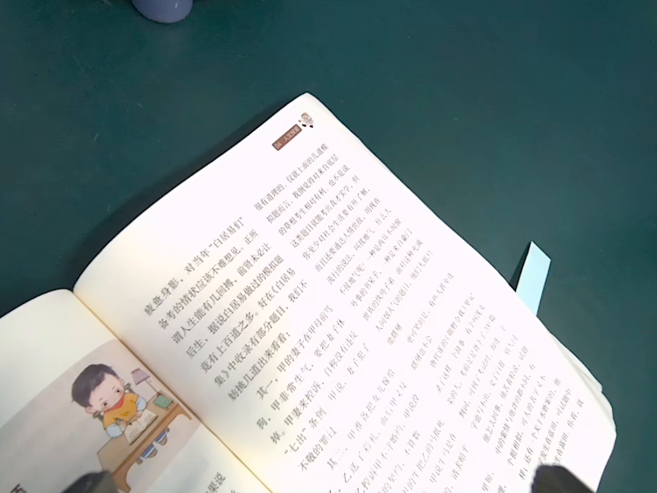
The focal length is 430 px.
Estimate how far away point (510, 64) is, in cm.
33.1
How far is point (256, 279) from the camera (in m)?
0.209
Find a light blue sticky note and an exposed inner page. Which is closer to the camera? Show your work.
Light blue sticky note: at (535, 268), depth ~ 27.4 cm
Exposed inner page: at (353, 350), depth ~ 21.2 cm
Comparison: 21.2 < 27.4
Closer: exposed inner page
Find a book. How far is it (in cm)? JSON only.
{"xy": [318, 398], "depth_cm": 19.7}
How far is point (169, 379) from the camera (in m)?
0.178
